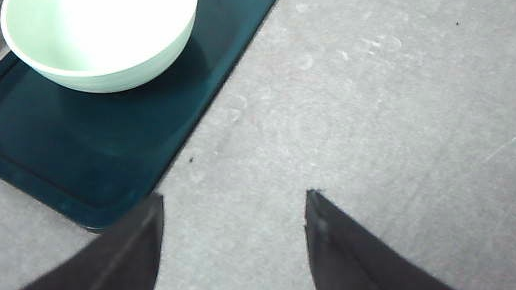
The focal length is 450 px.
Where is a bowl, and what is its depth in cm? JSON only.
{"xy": [98, 16], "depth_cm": 35.9}
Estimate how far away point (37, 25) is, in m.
0.330
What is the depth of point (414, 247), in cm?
27.5
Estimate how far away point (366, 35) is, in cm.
36.3
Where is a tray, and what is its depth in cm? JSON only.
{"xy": [89, 154], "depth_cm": 31.1}
